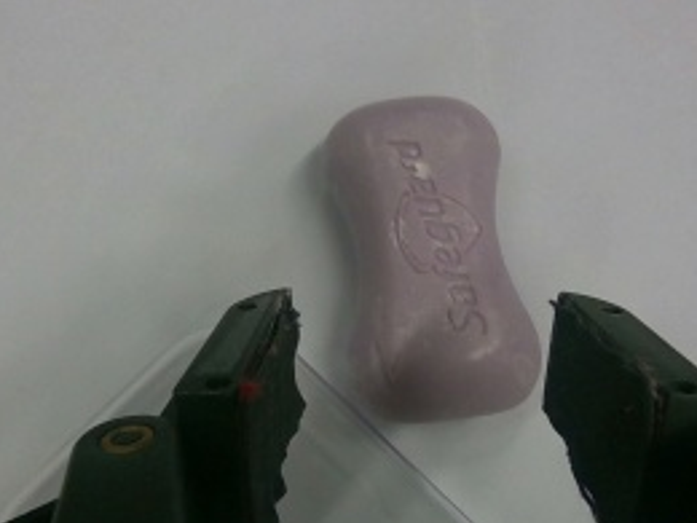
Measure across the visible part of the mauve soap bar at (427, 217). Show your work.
Physical size ≈ 8.8 cm
Opposite edges: (412, 100), (454, 417)
Size in the image = √((454 - 412)² + (417 - 100)²) = 320 px
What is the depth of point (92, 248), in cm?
18.1
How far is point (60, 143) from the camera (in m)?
0.189
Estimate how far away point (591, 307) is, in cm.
9.7
